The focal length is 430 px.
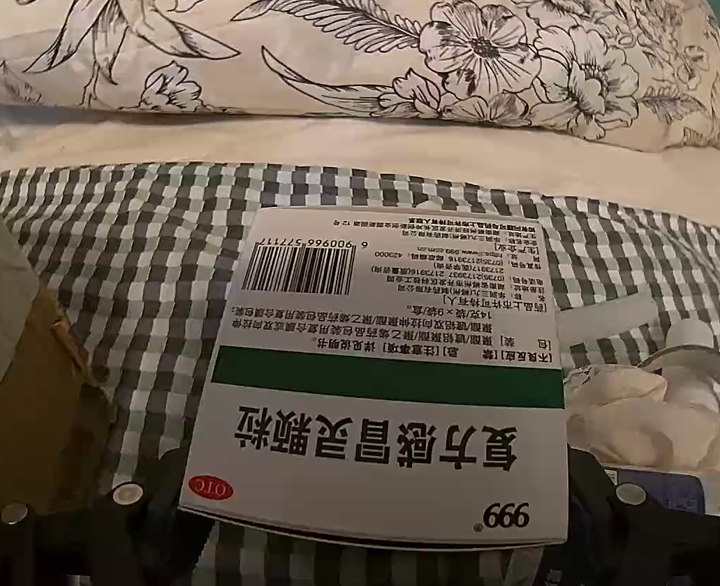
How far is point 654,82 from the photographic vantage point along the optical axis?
32.2 centimetres

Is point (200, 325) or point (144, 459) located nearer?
point (144, 459)

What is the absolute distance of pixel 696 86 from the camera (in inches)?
13.36

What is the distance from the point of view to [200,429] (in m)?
0.079

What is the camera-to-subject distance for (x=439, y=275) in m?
0.094

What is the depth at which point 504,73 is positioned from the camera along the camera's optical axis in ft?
0.970

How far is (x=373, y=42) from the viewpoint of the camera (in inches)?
10.80

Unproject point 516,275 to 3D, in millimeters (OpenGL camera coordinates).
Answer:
(35, 4, -93)

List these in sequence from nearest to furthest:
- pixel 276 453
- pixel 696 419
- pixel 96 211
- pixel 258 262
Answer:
pixel 276 453 → pixel 258 262 → pixel 696 419 → pixel 96 211

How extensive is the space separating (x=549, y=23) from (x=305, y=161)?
24.4cm

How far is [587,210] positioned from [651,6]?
325 millimetres

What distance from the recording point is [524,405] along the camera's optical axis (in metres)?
0.078

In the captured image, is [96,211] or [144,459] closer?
[144,459]

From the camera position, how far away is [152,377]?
17.7 cm

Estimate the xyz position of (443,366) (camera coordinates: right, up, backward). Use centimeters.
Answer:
(1.6, -1.4, -8.3)

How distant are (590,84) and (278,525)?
0.397 metres

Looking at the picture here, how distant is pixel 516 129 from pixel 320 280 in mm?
329
